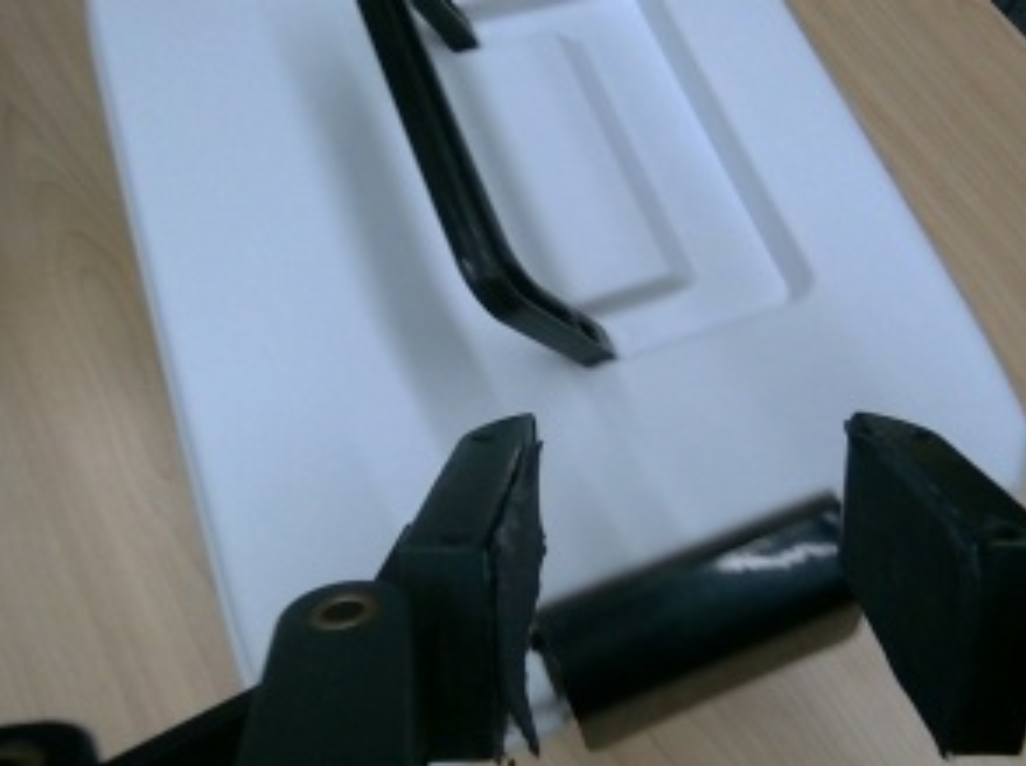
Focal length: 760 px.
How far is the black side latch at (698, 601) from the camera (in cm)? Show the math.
Actual size ≈ 2.2 cm
Opposite edges: (679, 554), (722, 658)
Size in the image = √((722 − 679)² + (658 − 554)²) = 113 px
Distance = focal length × actual size ÷ size in the image = 760 × 2.2 ÷ 113 = 14.8 cm
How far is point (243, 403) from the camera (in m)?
0.16
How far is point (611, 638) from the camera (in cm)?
14.6
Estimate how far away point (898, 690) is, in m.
0.29
